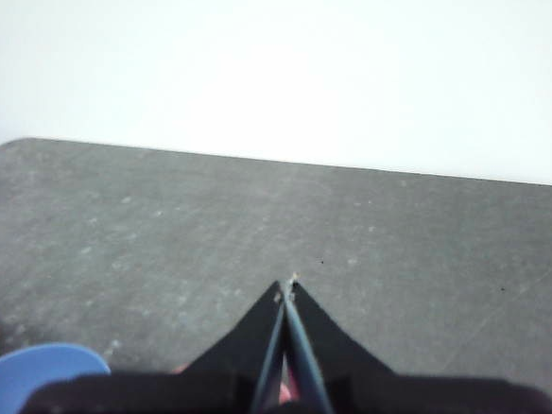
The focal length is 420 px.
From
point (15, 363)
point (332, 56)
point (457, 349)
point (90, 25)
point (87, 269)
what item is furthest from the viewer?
point (90, 25)

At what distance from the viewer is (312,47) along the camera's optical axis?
0.729 meters

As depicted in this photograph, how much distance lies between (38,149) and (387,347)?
0.835 m

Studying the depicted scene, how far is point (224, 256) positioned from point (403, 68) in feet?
1.394

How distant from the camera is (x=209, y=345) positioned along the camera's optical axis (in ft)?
1.559

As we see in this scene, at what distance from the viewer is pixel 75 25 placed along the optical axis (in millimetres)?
825

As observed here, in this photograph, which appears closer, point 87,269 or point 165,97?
point 87,269

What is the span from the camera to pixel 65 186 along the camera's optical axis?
2.599 ft

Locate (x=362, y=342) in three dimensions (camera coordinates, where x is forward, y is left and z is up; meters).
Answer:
(0.468, -0.095, -0.150)

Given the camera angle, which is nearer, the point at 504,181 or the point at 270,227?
the point at 270,227

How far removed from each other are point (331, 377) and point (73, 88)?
969mm

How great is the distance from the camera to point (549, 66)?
0.644m

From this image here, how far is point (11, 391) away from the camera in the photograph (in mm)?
390

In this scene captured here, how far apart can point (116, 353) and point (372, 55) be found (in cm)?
58.2

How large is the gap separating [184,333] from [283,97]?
0.472 metres

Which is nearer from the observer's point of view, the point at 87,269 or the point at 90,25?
the point at 87,269

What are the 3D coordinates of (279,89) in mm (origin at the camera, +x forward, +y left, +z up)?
(782, -6, 216)

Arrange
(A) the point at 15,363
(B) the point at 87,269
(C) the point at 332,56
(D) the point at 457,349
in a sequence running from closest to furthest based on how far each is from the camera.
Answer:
1. (A) the point at 15,363
2. (D) the point at 457,349
3. (B) the point at 87,269
4. (C) the point at 332,56

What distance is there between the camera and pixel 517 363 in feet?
1.425

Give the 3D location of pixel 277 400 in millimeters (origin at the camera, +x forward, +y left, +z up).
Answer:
(108, 0, -49)

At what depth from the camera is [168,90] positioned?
844mm

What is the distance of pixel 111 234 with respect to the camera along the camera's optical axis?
66.2 centimetres

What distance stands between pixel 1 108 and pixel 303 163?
2.289 feet
